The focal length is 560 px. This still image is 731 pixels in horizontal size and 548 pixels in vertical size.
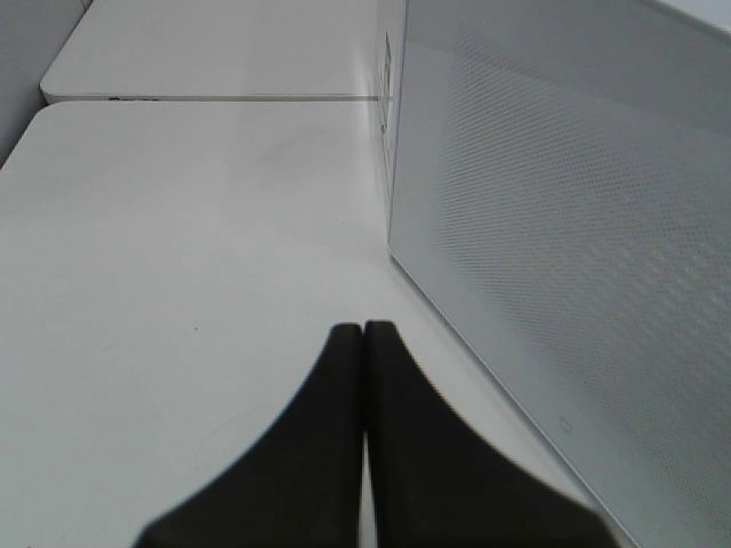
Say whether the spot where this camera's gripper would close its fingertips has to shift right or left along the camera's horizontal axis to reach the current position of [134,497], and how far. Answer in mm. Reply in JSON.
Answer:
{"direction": "left", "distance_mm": 124}

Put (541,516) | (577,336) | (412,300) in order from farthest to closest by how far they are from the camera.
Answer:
(412,300)
(577,336)
(541,516)

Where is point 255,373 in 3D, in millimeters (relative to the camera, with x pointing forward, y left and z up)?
(362, 69, -80)

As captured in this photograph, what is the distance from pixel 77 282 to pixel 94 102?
25.7cm

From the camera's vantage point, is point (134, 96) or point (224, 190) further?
point (134, 96)

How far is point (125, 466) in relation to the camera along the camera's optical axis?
0.320m

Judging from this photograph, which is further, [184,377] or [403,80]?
[184,377]

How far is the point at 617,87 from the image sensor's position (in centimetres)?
20.7

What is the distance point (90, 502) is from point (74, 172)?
0.307 m

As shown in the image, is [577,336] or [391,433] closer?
[391,433]

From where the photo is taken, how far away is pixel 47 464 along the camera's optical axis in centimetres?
32.1

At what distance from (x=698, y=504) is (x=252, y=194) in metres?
0.375

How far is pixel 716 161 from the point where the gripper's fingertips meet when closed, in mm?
144

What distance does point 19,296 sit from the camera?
407mm

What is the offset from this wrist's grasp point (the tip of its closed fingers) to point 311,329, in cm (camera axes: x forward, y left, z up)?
(26.6, 3.6, -2.3)

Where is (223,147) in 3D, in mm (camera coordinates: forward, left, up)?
(534, 132, 96)

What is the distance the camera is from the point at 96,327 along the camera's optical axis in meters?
0.388

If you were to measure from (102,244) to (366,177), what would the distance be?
0.734 ft

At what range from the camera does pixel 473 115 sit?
0.287 metres

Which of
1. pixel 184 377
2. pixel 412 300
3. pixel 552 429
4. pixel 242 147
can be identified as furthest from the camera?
pixel 242 147

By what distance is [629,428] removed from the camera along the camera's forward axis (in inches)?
10.37

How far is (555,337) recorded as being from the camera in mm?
288

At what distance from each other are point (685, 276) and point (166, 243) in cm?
36.2

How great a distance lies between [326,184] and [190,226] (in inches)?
4.75

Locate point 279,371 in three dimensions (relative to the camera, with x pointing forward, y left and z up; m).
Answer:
(0.363, 0.054, -0.079)

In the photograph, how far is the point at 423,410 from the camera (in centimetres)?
8.3

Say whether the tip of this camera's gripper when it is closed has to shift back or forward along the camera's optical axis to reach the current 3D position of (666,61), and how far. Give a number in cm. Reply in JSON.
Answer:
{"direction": "forward", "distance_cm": 6.6}
